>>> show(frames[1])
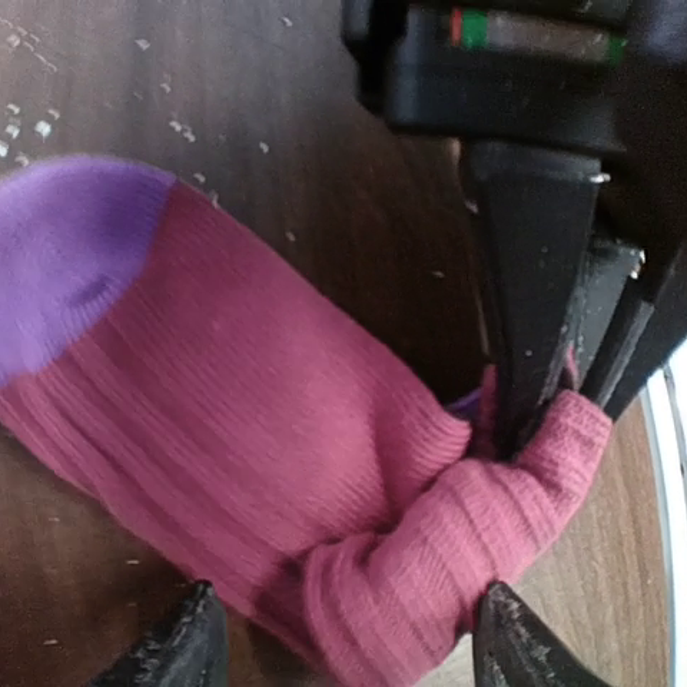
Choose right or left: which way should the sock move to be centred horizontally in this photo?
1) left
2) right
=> 2
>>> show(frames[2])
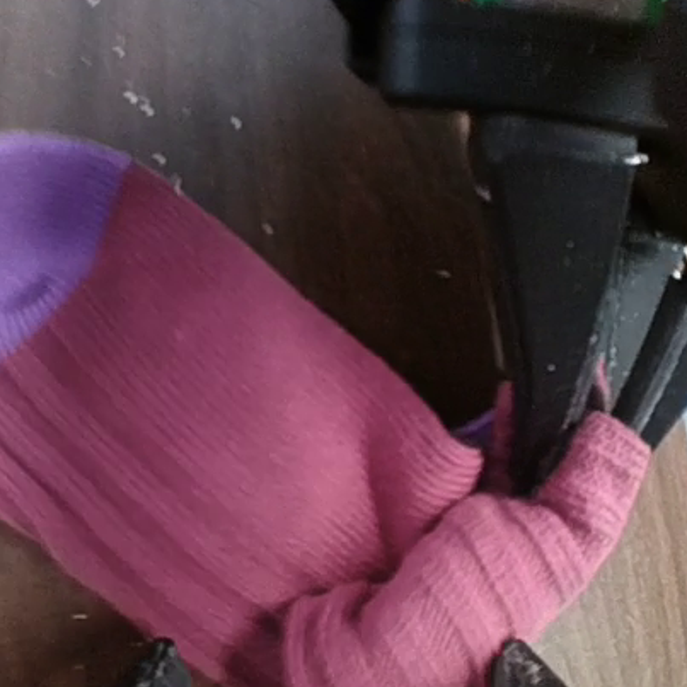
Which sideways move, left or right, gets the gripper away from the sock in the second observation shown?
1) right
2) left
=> 1
